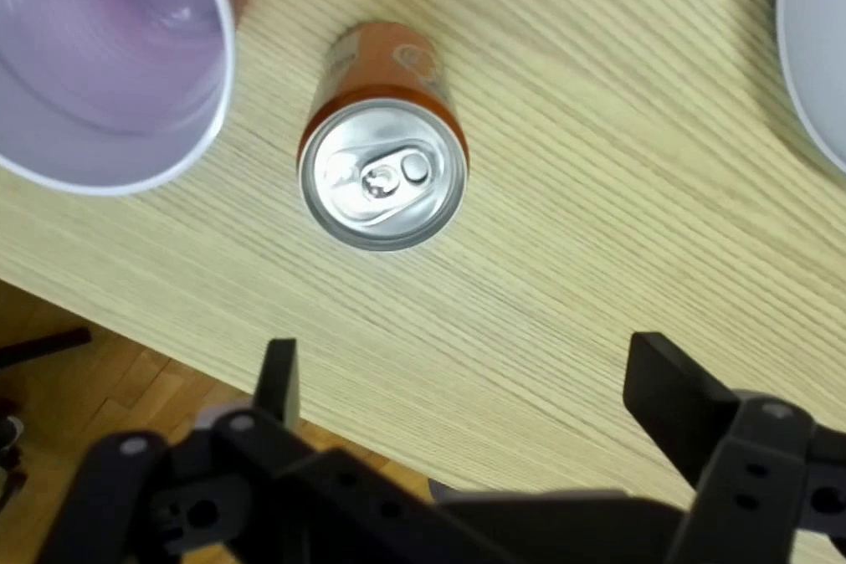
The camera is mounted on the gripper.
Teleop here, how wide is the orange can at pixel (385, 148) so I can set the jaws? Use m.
About 0.052m across.
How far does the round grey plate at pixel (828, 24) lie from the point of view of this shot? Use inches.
Approximately 9.8in.
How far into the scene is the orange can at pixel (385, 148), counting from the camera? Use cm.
The orange can at pixel (385, 148) sits about 19.0cm away.
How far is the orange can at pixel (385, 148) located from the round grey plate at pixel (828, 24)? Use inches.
It's about 8.0in.
